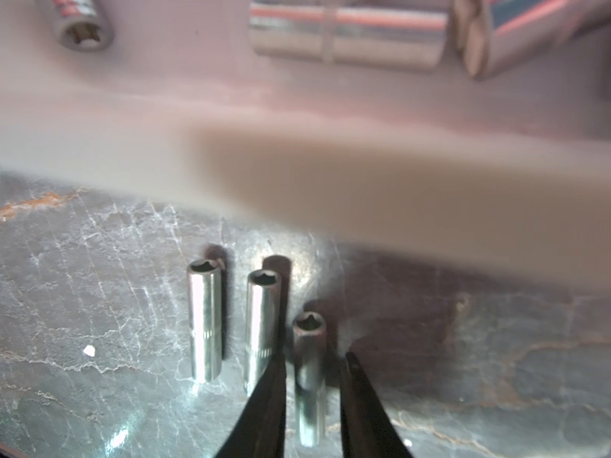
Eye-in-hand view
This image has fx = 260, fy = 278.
what sideways move puts the gripper in line with the longer silver socket seen at column 203, row 271 in mm? Roughly is fine. Leave out the unit. Use signs: + is right.
-40
What distance separates the longer silver socket seen at column 203, row 271 from the camera in mm? Roughly is fine. Leave out the unit.
95
Does the hand have to go higher or lower in its camera image to point at the thin socket seen at column 310, row 325?
up
In the end effector frame, what up/down move lines me up with the longer silver socket seen at column 203, row 271 in mm? Roughly is fine. Leave out the unit. Count down as positive.
-31
